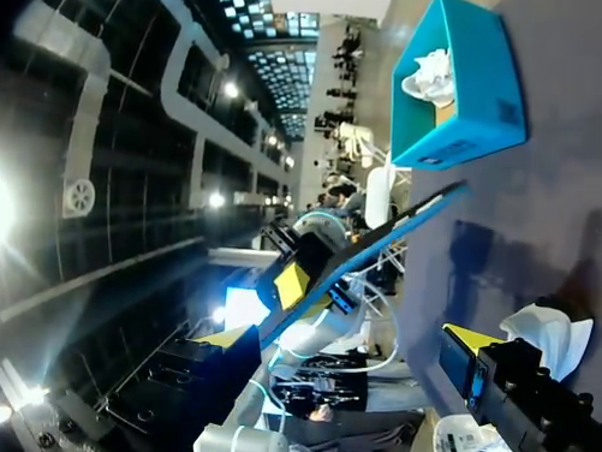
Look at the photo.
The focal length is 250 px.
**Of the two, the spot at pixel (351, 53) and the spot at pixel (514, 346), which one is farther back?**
The spot at pixel (351, 53)

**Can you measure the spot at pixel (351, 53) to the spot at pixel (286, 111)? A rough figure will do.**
261 cm

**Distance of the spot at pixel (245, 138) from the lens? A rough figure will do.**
738 cm

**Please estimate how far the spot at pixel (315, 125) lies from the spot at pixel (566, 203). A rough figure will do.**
710 cm

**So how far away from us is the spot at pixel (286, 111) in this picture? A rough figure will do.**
725 cm

